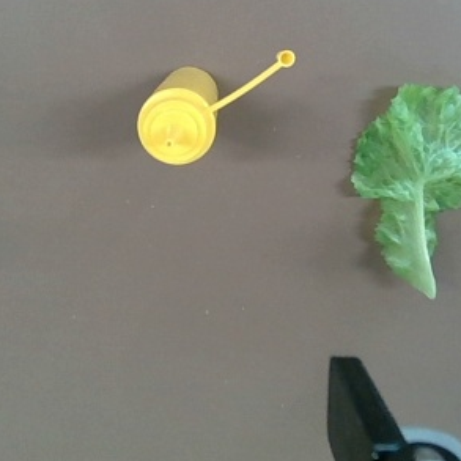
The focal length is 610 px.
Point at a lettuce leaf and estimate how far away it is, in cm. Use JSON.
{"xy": [431, 150], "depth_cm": 48.8}
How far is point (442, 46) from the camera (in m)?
0.486
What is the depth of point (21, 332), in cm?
56.1
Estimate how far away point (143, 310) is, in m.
0.552
